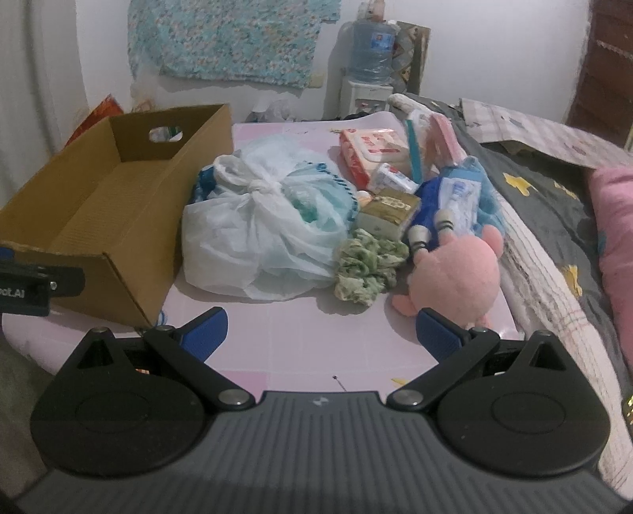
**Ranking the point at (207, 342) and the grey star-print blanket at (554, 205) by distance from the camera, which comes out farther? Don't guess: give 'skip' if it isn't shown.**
The grey star-print blanket at (554, 205).

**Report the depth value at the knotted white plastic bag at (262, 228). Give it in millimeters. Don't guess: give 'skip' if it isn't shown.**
299 millimetres.

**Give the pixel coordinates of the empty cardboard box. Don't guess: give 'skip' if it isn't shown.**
(98, 205)

